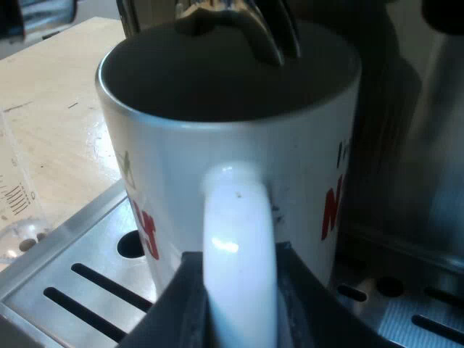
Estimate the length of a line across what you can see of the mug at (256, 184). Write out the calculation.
True span ≈ 6.9 cm
Edges: (125, 186), (342, 184)
Span in the image = √((342 − 125)² + (186 − 184)²) = 217 px
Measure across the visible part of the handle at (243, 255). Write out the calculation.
True span ≈ 1.6 cm
Edges: (203, 255), (275, 255)
Span in the image = 275 − 203 = 72 px
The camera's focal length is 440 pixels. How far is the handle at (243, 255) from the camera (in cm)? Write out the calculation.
Distance = focal length × true span / span in the image = 440 × 1.6 / 72 = 9.8 cm
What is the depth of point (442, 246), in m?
0.188
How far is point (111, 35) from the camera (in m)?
0.602
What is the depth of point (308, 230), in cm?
14.0
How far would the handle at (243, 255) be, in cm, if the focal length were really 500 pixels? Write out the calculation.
Distance = focal length × true span / span in the image = 500 × 1.6 / 72 = 11.1 cm
